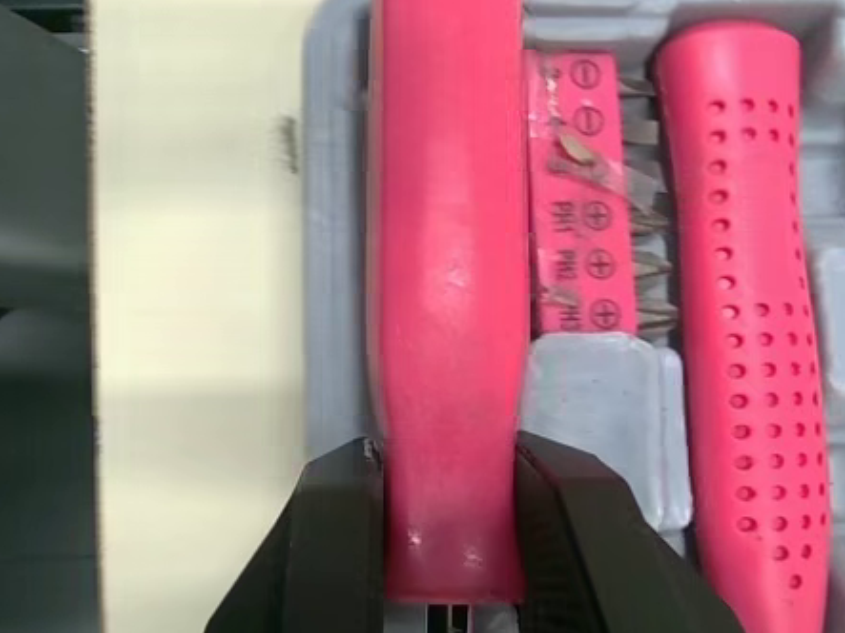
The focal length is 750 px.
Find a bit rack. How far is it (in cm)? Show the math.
Position in the image: (584, 216)
Opposite edges: (577, 52), (586, 333)
Size in pixels = sqrt((586 - 577)**2 + (333 - 52)**2) = 281 px
Real size ~ 4.5 cm
Distance = focal length * real size / size in pixels = 750 * 4.5 / 281 = 12.0 cm
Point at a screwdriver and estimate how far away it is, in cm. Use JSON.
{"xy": [443, 271], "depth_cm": 9.0}
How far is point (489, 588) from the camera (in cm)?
8.4
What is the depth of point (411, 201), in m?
0.091
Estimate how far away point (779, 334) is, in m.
0.113
